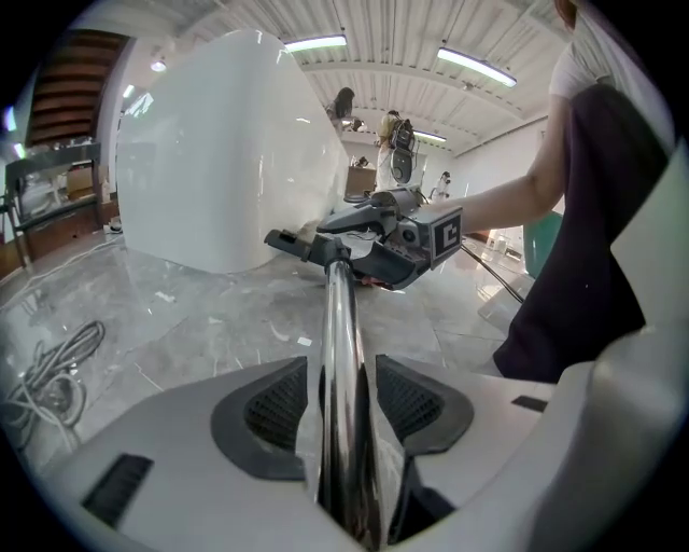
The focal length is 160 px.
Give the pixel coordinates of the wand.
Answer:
[342, 325]

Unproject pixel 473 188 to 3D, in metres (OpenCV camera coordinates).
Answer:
(3.839, -2.700, 3.685)

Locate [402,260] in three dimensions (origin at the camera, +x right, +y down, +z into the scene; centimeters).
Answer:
(8.2, -2.7, 21.8)

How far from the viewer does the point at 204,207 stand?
26.2 centimetres

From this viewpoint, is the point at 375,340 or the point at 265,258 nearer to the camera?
the point at 375,340

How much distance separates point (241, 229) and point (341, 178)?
1103 mm

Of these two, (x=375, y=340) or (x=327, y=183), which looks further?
(x=327, y=183)

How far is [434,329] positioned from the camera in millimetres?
277

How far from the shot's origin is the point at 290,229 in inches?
19.74

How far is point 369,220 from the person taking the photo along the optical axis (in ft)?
0.703

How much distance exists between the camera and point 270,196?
1.140ft

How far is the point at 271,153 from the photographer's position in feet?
0.975

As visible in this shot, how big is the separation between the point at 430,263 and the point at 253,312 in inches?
10.91

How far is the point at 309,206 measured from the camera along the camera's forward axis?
62.5cm

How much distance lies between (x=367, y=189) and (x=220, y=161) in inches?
105.58

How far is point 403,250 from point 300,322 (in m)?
0.188

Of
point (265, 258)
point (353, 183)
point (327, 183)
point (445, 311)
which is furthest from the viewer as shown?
point (353, 183)

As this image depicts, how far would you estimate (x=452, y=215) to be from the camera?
164 millimetres
